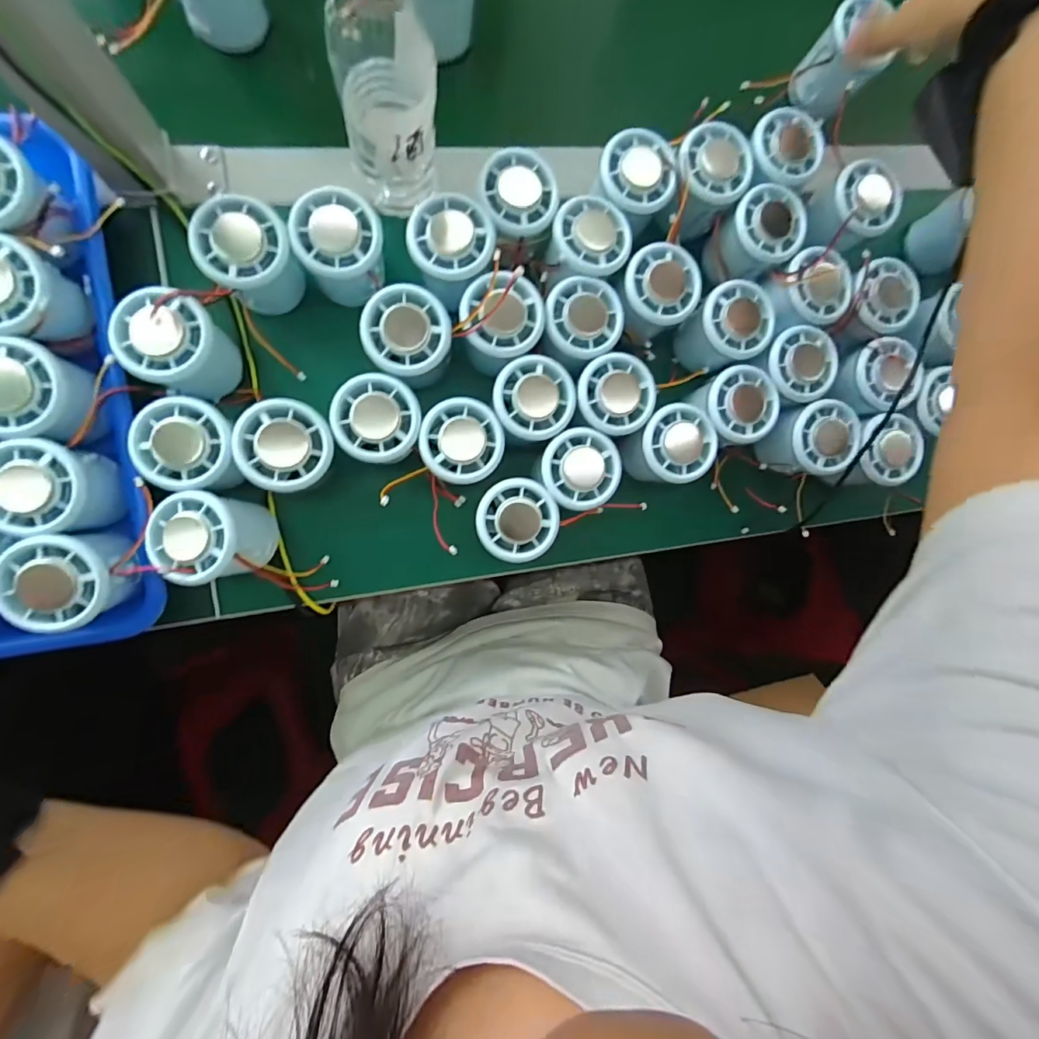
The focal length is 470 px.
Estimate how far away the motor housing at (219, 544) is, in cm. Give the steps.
Edge pixels: (144, 538), (280, 538)
True span ≈ 9.0 cm
Span in pixels = 280 - 144 = 136 px
Distance = focal length * true span / span in pixels = 470 * 9.0 / 136 = 31.1 cm
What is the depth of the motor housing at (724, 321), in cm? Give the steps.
Edge pixels: (674, 334), (773, 334)
True span ≈ 7.9 cm
Span in pixels = 773 - 674 = 99 px
Distance = focal length * true span / span in pixels = 470 * 7.9 / 99 = 37.5 cm
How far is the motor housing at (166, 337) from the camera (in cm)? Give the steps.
Edge pixels: (110, 318), (243, 365)
True span ≈ 9.3 cm
Span in pixels = sqrt((243 - 110)^2 + (365 - 318)^2) = 141 px
Distance = focal length * true span / span in pixels = 470 * 9.3 / 141 = 31.0 cm
